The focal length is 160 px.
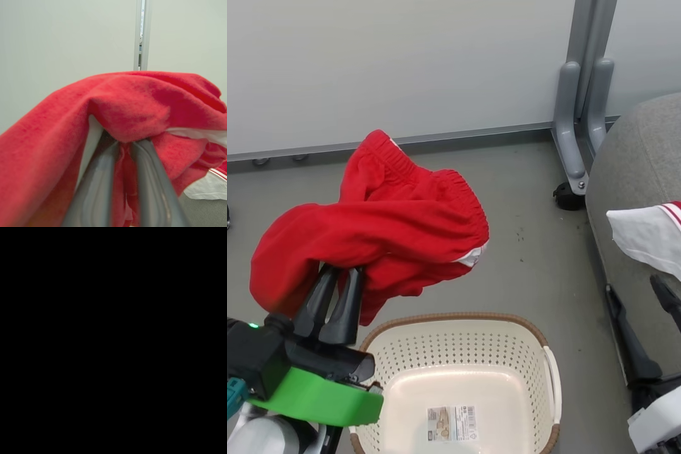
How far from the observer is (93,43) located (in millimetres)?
693

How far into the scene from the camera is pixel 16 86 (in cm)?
63.0

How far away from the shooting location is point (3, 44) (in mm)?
572

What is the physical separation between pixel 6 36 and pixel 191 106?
713 mm

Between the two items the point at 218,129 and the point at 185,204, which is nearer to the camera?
the point at 218,129

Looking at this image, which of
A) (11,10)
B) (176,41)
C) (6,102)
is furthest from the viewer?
(176,41)

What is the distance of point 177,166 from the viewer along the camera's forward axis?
0.270 feet

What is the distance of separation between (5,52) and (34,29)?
0.140 m

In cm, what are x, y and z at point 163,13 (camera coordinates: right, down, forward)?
(26.2, -52.8, 77.1)

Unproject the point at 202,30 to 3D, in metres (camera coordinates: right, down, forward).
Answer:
(0.544, -0.505, 0.884)

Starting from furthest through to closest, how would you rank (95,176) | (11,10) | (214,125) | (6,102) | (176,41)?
(176,41) > (6,102) > (11,10) > (214,125) > (95,176)

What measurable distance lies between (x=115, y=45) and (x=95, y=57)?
11.4 centimetres

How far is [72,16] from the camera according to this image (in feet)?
2.063

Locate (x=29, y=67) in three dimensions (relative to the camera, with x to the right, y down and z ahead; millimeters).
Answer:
(-338, -188, 628)

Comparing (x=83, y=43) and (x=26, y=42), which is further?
(x=83, y=43)

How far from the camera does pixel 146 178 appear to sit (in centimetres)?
6.2

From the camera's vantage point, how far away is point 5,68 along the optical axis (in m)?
0.597

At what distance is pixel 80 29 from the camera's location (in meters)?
0.655

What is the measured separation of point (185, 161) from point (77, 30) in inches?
28.04

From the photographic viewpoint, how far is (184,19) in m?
0.821
